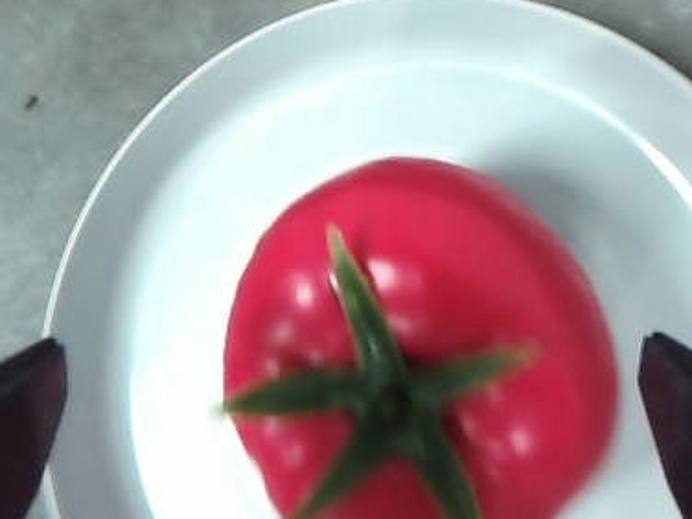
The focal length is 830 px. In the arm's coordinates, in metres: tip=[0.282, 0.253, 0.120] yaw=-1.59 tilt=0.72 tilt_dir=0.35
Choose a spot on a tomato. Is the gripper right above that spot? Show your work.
Tomato: at (416, 369)
Spot straight below the gripper: (391, 368)
Offset right in the picture ≈ 0.003 m
Offset up in the picture ≈ 0.000 m
Picture right, in the arm's axes = (cos(yaw), sin(yaw)) = (cos(-1.59), sin(-1.59)) = (-0.019, -1.000)
Picture up, in the arm's axes = (-sin(yaw), cos(yaw)) = (1.000, -0.019)
Move = offset right × picture right + offset up × picture up = 0.003 × (-0.019, -1.000) + 0.000 × (1.000, -0.019) = (0.000, -0.003) m
Target = tip + move = (0.282, 0.253) + (0.000, -0.003) = (0.282, 0.250) m
Length of the move = √(0.000² + (-0.003)²) = 0.003 m
Lined up (within 0.02 m)? 0.003 < 0.02, so yes
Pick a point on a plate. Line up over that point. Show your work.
Plate: at (357, 74)
Spot straight below the gripper: (391, 368)
Offset right in the picture ≈ -0.024 m
Offset up in the picture ≈ 0.079 m
Picture right, in the arm's axes = (cos(yaw), sin(yaw)) = (cos(-1.59), sin(-1.59)) = (-0.019, -1.000)
Picture up, in the arm's axes = (-sin(yaw), cos(yaw)) = (1.000, -0.019)
Move = offset right × picture right + offset up × picture up = -0.024 × (-0.019, -1.000) + 0.079 × (1.000, -0.019) = (0.079, 0.022) m
Target = tip + move = (0.282, 0.253) + (0.079, 0.022) = (0.361, 0.275) m
Length of the move = √(0.079² + 0.022²) = 0.082 m
Lined up already (within 0.02 m)? 0.082 ≥ 0.02, so no
